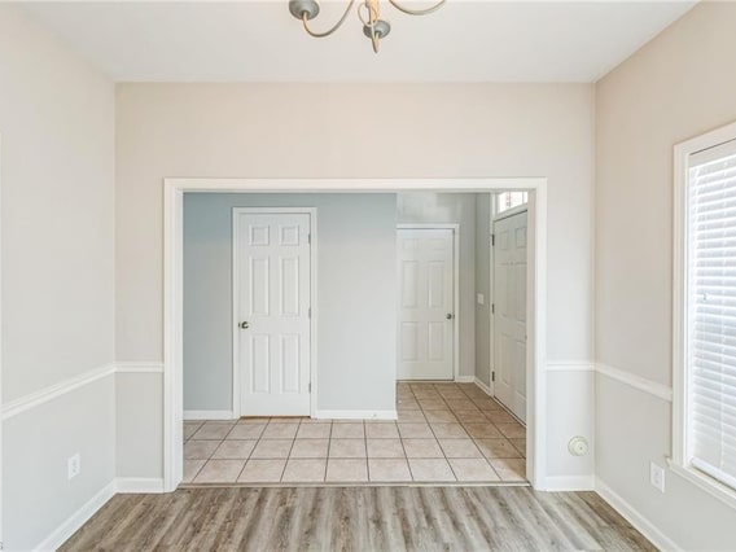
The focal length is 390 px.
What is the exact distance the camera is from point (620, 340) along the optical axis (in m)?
2.37

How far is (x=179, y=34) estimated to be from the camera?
202 centimetres

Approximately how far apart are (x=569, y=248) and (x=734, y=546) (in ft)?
5.28

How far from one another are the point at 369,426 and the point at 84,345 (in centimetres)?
235

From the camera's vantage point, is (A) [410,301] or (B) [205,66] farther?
(A) [410,301]

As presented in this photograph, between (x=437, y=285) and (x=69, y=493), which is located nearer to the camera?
(x=69, y=493)

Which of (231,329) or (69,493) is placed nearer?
(69,493)

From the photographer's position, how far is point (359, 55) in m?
2.22

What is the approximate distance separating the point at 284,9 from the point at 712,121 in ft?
6.55

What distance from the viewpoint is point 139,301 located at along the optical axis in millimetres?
2509

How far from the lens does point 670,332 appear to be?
201 cm

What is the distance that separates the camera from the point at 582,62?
2.33m

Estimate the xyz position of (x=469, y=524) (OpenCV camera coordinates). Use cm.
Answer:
(57, 139, 221)

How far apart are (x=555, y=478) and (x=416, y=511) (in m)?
0.96

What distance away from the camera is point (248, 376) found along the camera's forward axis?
3.82 metres

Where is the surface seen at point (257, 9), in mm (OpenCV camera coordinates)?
(-520, -1248, 1839)

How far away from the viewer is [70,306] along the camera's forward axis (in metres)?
2.13

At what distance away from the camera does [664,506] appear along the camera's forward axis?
2.03m

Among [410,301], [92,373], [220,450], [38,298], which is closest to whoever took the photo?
[38,298]

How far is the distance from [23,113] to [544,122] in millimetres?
2880

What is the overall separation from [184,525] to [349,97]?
2.72 metres

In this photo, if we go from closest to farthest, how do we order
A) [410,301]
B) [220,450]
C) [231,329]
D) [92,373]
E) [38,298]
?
[38,298] → [92,373] → [220,450] → [231,329] → [410,301]

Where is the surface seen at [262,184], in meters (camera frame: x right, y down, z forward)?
(-0.68, -0.59, 2.52)
